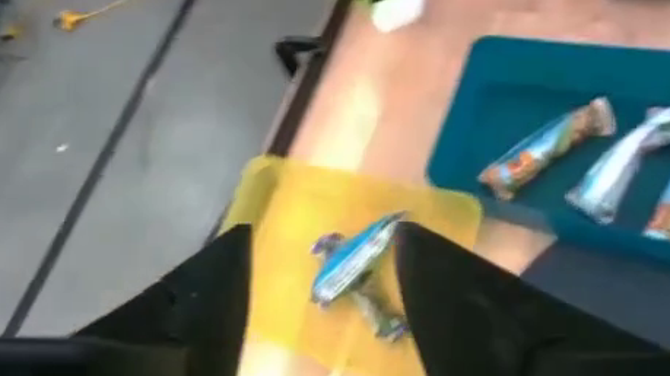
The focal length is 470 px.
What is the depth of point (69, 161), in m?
2.110
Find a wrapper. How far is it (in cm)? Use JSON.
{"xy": [588, 121], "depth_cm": 46.3}
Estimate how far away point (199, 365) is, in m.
0.066
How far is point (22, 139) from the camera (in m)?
2.318
